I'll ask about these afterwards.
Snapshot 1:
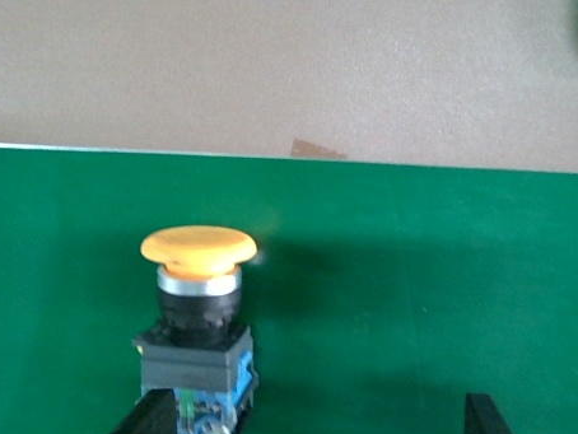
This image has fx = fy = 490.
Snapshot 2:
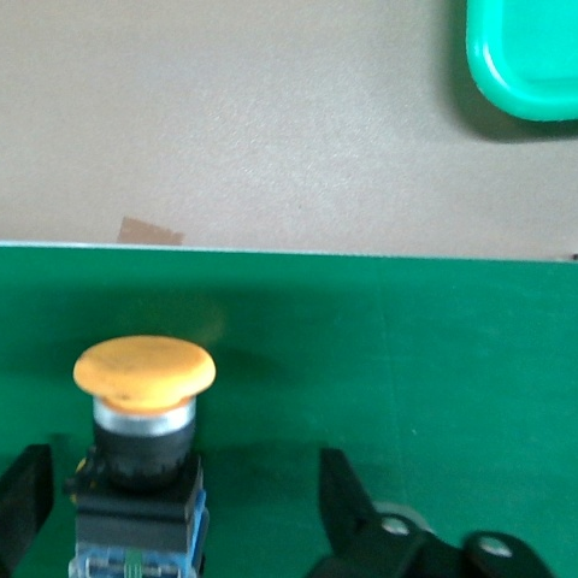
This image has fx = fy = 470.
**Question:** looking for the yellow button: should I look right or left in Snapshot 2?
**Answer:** Left

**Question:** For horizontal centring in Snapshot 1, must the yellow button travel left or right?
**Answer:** Right

